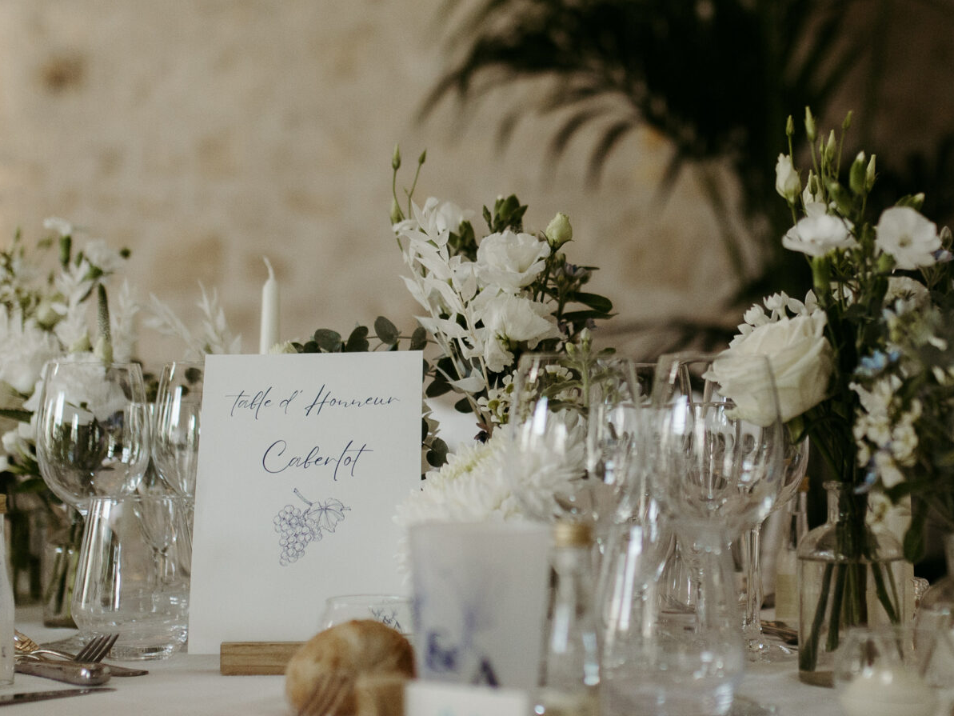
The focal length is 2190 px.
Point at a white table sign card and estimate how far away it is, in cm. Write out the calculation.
Position in the image: (298, 487)
Endpoints: (214, 651), (358, 354)
Apparent size = sqrt((358 - 214)**2 + (651 - 354)**2) = 330 px
True size ~ 22.7 cm
Depth = focal length * true size / apparent size = 2190 * 22.7 / 330 = 150.6 cm
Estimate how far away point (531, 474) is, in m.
1.315
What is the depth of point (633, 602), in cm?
124.3
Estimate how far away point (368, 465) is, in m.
1.510
